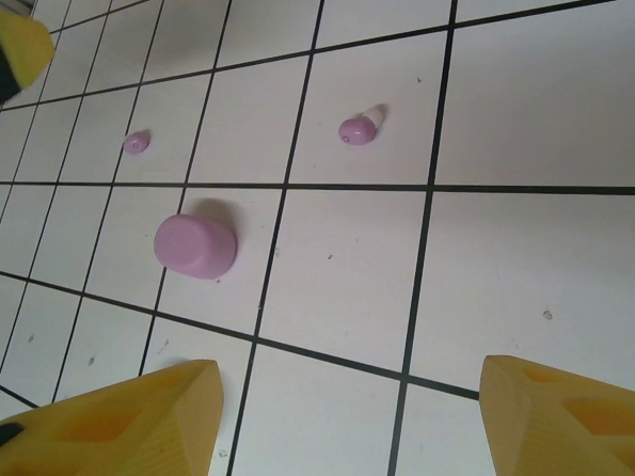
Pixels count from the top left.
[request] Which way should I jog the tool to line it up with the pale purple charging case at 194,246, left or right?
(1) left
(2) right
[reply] 1
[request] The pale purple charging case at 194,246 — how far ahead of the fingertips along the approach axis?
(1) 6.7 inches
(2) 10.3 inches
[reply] 1
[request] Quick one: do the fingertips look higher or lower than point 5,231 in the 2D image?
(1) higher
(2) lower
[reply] 2
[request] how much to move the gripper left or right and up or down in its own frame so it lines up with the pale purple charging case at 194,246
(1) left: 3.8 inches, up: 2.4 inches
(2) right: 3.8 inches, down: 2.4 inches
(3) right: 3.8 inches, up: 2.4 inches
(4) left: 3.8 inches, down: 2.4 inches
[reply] 4
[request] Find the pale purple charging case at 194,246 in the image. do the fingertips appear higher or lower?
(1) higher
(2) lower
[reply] 2
